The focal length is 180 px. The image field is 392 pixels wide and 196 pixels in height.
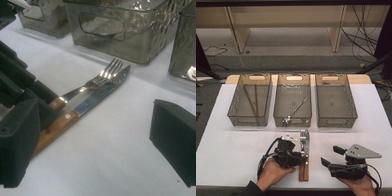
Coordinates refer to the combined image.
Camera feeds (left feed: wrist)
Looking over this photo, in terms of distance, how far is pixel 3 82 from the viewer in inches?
5.75

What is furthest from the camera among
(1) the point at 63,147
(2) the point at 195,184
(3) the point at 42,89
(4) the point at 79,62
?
(4) the point at 79,62

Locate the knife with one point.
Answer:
[86,106]

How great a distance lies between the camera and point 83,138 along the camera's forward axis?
0.183 metres

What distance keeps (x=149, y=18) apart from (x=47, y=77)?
0.517ft

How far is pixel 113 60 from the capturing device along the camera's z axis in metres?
0.263

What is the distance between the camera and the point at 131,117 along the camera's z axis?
197 mm

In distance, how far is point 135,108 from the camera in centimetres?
20.6

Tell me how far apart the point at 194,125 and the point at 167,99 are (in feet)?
0.466

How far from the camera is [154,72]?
248 mm

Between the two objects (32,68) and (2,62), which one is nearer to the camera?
(2,62)

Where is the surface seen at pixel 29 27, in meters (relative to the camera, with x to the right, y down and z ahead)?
(-0.161, -0.166, 0.399)

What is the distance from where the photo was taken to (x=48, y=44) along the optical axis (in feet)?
1.123

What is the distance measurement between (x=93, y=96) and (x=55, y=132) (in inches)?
2.62

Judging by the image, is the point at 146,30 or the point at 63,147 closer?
the point at 63,147

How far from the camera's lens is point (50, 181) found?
15.4 centimetres

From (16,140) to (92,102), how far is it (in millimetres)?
149

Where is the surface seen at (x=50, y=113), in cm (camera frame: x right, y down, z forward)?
(-4.8, 1.5, 17.3)
